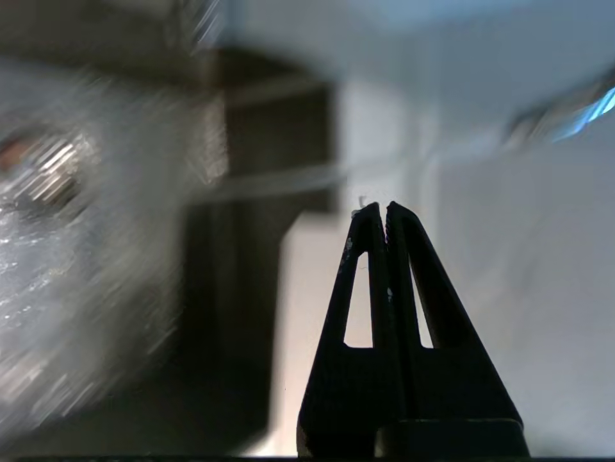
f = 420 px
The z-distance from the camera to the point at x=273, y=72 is 0.510 m.
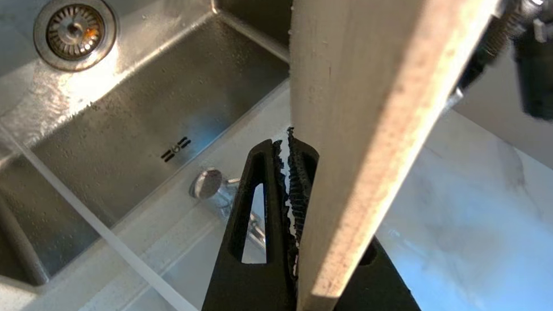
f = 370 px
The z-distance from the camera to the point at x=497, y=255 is 0.582 m.
